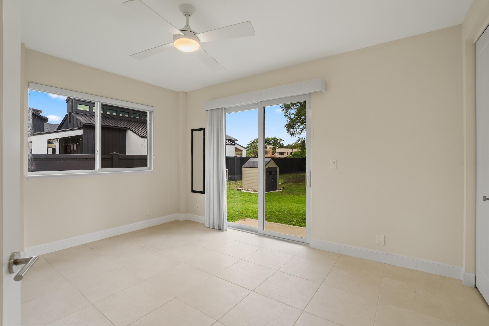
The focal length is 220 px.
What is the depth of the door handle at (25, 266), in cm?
67.1
